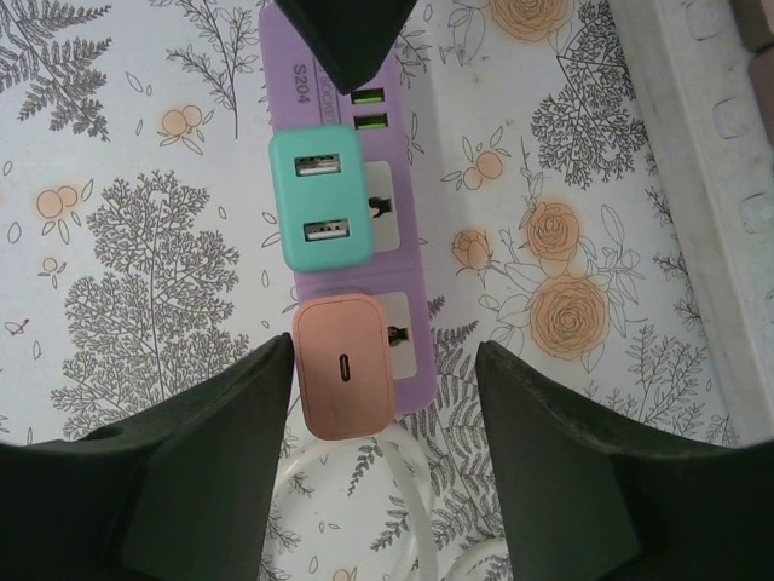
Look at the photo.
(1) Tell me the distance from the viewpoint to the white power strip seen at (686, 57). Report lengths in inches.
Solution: The white power strip seen at (686, 57) sits about 7.6 in away.
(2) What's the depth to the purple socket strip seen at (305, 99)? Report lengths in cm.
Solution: Roughly 17.4 cm.
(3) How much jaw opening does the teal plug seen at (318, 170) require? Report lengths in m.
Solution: About 0.025 m, judging by the image.
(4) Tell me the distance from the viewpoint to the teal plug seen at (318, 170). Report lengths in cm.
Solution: That's 13.2 cm.
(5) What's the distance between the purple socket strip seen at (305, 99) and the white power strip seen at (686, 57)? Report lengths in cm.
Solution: Around 15.6 cm, point to point.
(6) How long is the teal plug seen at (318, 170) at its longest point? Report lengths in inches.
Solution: Best guess, 1.5 in.
